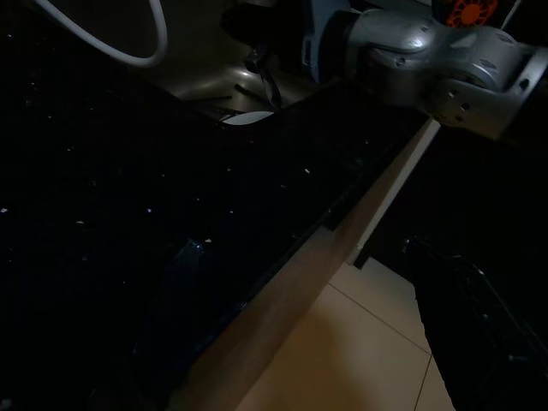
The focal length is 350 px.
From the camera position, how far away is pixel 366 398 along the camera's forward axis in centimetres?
91.6

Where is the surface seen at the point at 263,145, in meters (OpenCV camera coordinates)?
(-0.007, -0.033, 0.204)

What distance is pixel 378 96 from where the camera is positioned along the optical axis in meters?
0.28

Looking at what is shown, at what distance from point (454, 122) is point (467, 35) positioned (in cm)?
5.9

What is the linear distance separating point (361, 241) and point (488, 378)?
1198 millimetres

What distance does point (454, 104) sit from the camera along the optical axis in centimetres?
24.4

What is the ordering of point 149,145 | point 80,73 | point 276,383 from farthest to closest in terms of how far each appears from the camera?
point 276,383
point 80,73
point 149,145

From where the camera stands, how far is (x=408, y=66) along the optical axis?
24.6cm

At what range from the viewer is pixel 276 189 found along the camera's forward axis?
18.0 centimetres

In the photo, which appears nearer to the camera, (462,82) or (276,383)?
(462,82)

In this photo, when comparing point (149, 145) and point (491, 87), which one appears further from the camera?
point (491, 87)

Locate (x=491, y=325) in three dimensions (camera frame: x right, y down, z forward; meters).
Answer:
(0.043, 0.025, 0.068)

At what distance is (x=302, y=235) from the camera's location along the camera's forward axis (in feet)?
0.54

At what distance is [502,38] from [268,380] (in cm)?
87.7

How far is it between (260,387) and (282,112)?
0.82 meters

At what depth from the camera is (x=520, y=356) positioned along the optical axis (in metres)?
0.06

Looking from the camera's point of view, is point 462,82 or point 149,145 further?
point 462,82

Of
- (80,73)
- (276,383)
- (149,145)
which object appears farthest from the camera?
(276,383)

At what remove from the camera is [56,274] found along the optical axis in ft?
0.36

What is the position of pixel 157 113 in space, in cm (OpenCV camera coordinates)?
(-6.1, -4.6, 18.1)

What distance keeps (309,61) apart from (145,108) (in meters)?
0.15

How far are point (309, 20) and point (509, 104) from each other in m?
0.15

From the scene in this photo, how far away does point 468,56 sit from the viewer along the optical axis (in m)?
0.22
